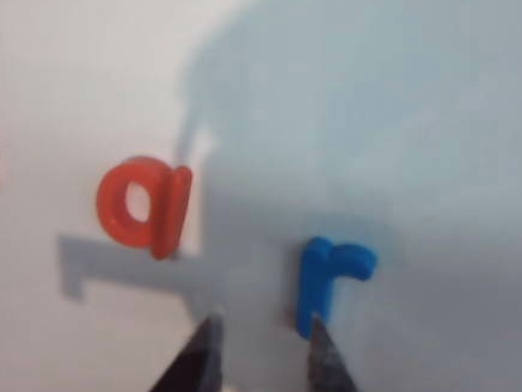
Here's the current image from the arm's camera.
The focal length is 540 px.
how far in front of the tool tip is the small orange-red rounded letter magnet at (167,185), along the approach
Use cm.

It's 3.9 centimeters.

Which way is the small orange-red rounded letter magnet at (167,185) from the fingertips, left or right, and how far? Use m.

0.027 meters left, more or less.

